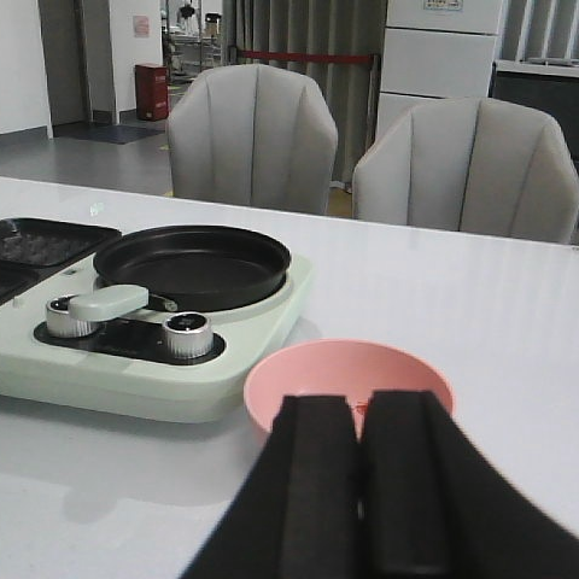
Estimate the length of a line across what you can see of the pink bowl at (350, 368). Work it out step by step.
True size ≈ 13.0 cm
Edges: (244, 388), (446, 383)
Apparent size = √((446 − 244)² + (388 − 383)²) = 202 px
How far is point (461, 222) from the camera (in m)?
1.335
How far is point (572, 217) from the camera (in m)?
1.164
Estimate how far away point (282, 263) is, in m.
0.520
